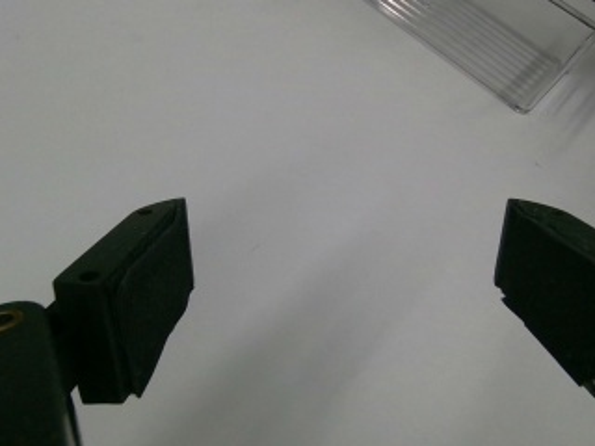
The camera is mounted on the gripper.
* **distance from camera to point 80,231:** 0.19 m
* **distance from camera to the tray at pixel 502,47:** 0.33 m
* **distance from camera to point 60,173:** 0.20 m
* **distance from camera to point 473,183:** 0.25 m
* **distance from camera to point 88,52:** 0.24 m
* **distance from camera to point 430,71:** 0.30 m
